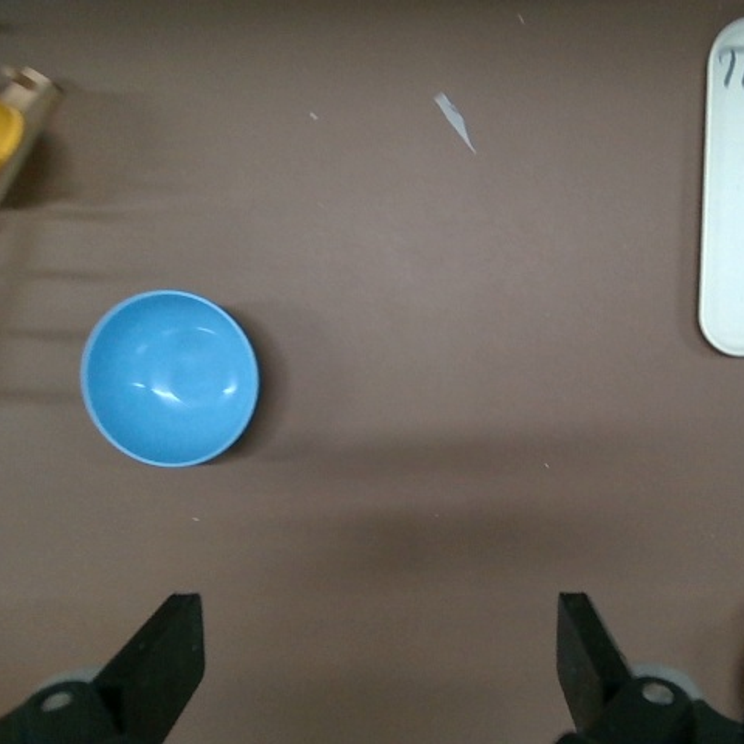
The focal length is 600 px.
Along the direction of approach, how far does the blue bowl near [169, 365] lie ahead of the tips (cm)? 33.2
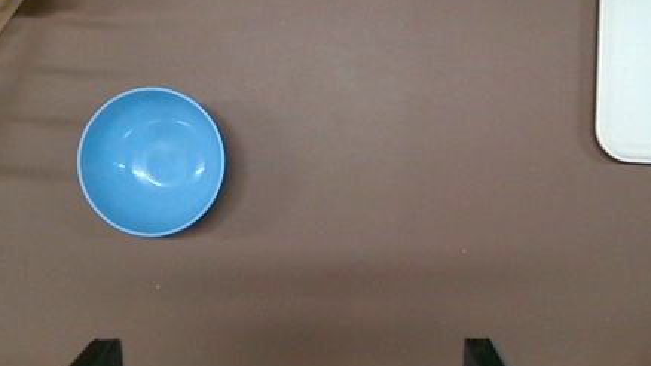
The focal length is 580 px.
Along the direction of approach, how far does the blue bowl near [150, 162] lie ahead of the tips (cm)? 39.5
